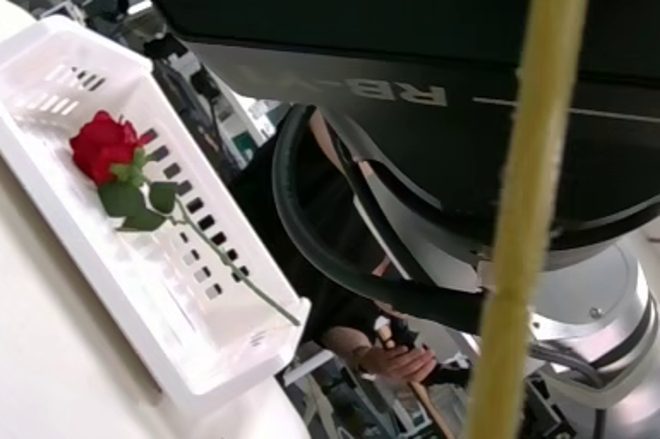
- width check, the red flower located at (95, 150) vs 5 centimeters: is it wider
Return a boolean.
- True
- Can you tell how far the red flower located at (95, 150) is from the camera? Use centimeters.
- Relative to the camera, the red flower located at (95, 150) sits at a depth of 70 centimeters.
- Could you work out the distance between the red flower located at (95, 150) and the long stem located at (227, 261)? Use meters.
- Taking depth into account, the red flower located at (95, 150) and the long stem located at (227, 261) are 0.20 meters apart.
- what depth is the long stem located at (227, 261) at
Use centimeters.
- The depth of the long stem located at (227, 261) is 81 centimeters.
